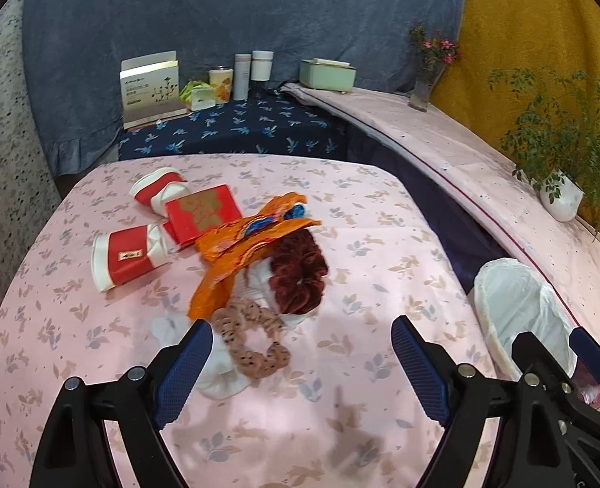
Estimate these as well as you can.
Depth-wise, the green tissue box at x=327, y=74 or the dark blue floral table at x=232, y=127: which comes first?
A: the dark blue floral table B: the green tissue box
=> A
How far away from the viewer does the spot at x=436, y=59 sit?
A: 78.4cm B: 779.4cm C: 362.5cm D: 168.6cm
=> A
Need depth of the red packet at x=201, y=215 from the camera.
A: 14.1cm B: 119.1cm C: 28.8cm D: 58.5cm
=> C
please estimate depth for the spot at x=456, y=286
A: 15.2cm B: 29.9cm
=> B
How far does the pink spotted scrunchie at x=253, y=335 lie from the point of view of this shot?
A: 39.2cm B: 66.7cm C: 113.5cm D: 23.0cm
=> D
How far is the pink floral table at x=341, y=415 from me, looking through this camera?
A: 30.5cm B: 18.4cm
=> B
Of the spot at x=404, y=81 and the dark red scrunchie at x=299, y=275, which is a longer way from the camera?
A: the spot at x=404, y=81 B: the dark red scrunchie at x=299, y=275
=> A
